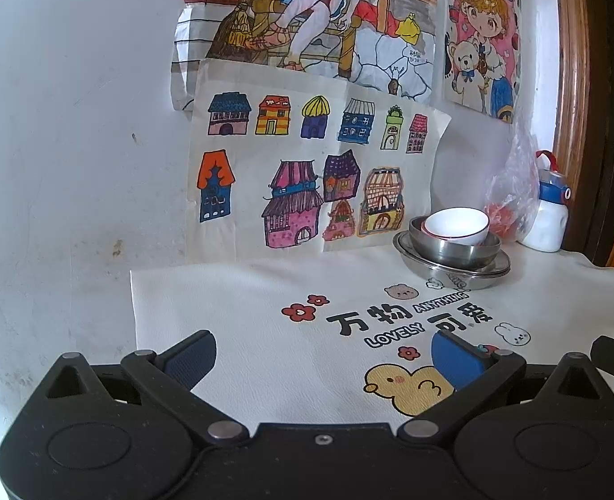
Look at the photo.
[request] What's the camera's distance to the steel bowl at (453, 251) in cm? Don't guess: give 'None' if it isn't shown.
[reply] 36.0 centimeters.
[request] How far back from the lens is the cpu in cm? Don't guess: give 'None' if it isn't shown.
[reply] None
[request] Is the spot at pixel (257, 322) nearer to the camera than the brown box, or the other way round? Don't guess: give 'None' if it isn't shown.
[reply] None
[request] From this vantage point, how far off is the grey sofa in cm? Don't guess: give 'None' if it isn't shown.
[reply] None
[request] Where in the image do you see the white bowl, and how far from the camera (in cm)? Don't guess: give 'None' if it isn't shown.
[reply] (456, 226), 39.8 centimeters
[request] Find out if the spot at pixel (111, 167) is farther than 20 centimeters from the camera
[reply] Yes.
